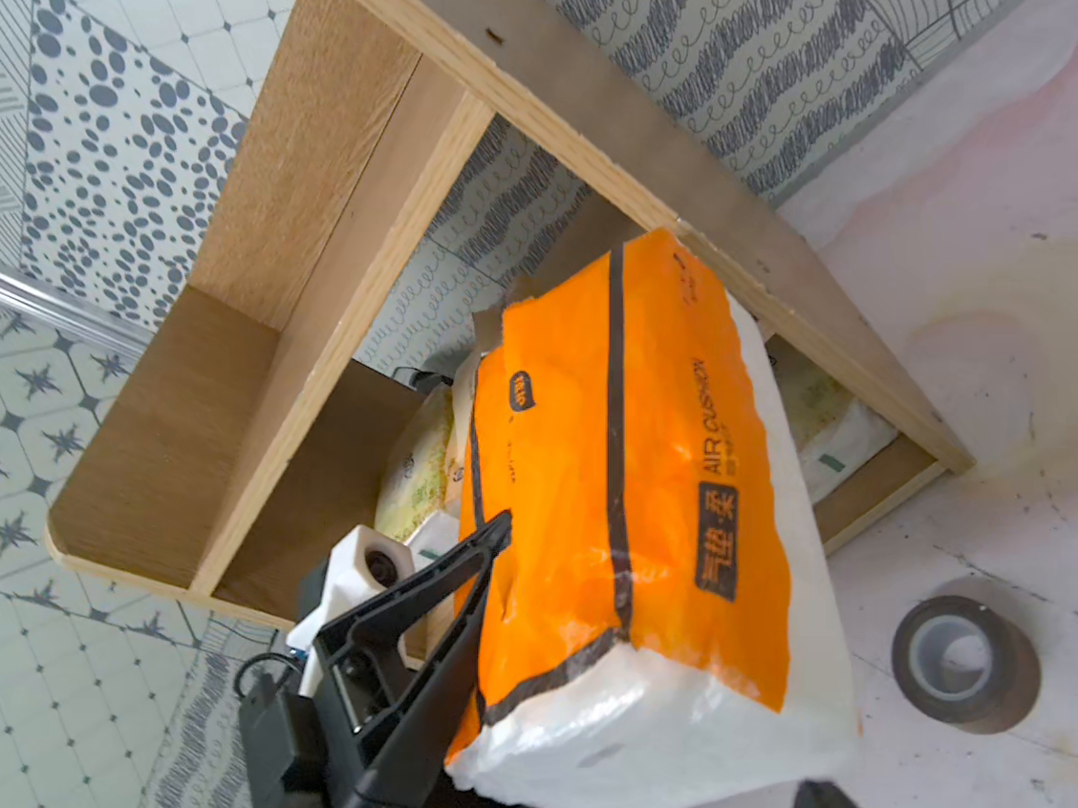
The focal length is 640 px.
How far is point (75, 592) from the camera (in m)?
0.732
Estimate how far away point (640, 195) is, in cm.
24.2
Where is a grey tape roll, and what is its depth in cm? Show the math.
Location: (963, 652)
Edge pixels: (931, 718), (1000, 613)
Apparent size = √((1000 − 931)² + (718 − 613)²) = 126 px
Real size ≈ 5.6 cm
Distance from the camera = focal length × real size / apparent size = 640 × 5.6 / 126 = 28.4 cm
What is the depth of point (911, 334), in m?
0.423
